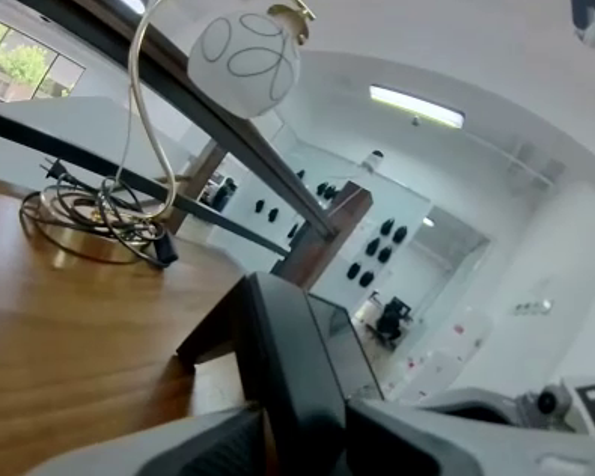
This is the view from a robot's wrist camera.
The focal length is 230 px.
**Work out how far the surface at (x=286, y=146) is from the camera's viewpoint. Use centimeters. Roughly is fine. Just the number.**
424

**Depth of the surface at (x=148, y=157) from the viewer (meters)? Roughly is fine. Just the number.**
1.70

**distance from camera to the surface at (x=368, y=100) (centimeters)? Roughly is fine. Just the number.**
347

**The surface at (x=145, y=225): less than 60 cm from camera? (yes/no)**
Yes.

